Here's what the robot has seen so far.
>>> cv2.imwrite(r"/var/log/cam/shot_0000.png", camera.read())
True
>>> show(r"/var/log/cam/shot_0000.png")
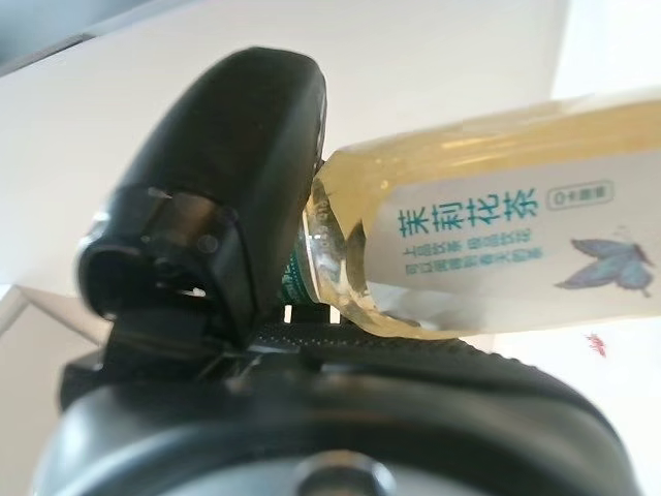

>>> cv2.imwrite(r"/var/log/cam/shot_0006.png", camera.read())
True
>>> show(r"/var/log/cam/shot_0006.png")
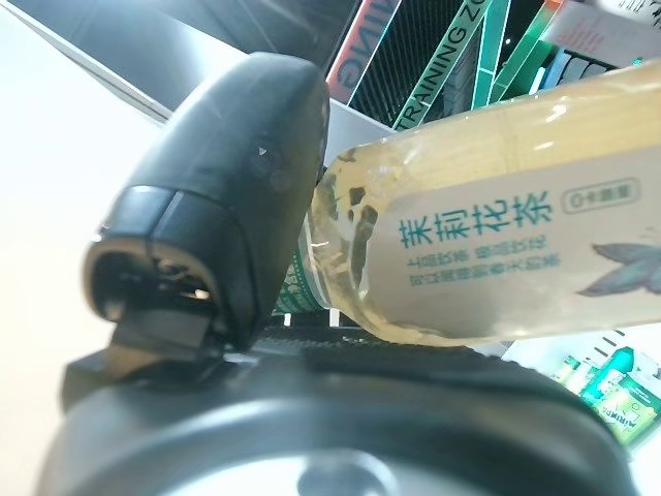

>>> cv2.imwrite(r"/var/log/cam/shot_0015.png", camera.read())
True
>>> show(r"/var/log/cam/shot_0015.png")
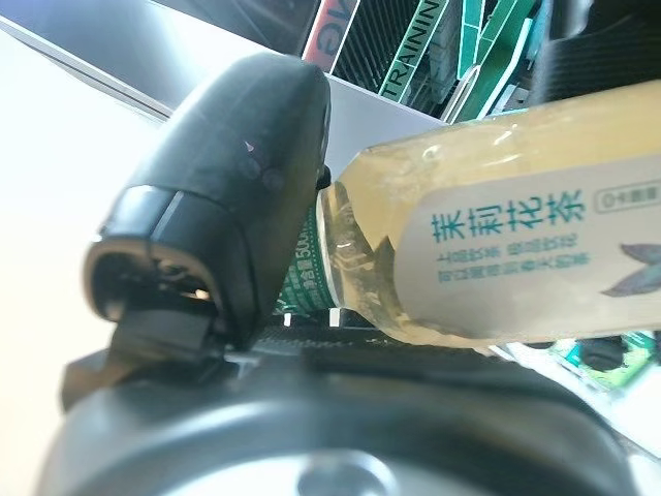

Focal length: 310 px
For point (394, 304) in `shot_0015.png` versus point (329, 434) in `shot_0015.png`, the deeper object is point (394, 304) in `shot_0015.png`.
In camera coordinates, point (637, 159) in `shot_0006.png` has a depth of 0.066 m.
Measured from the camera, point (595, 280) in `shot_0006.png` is 0.072 m away.
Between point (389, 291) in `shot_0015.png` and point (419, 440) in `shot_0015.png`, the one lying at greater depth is point (389, 291) in `shot_0015.png`.
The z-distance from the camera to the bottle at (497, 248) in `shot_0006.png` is 0.075 m.
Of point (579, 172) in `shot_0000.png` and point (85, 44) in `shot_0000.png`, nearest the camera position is point (579, 172) in `shot_0000.png`.
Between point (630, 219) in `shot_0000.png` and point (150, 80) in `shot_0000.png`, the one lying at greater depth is point (150, 80) in `shot_0000.png`.
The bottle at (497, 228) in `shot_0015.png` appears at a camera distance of 0.075 m.
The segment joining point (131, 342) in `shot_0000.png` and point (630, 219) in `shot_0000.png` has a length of 0.109 m.
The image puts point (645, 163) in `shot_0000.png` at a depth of 0.068 m.
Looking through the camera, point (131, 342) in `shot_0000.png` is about 0.055 m away.
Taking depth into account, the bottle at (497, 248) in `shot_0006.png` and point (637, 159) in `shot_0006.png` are 0.034 m apart.
